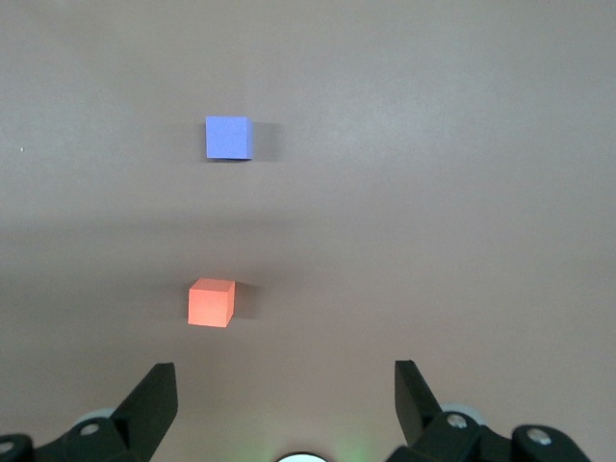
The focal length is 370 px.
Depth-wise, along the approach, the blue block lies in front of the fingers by 16 in.
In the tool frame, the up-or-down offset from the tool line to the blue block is 6 in up.
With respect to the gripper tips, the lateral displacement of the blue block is 4 in left.
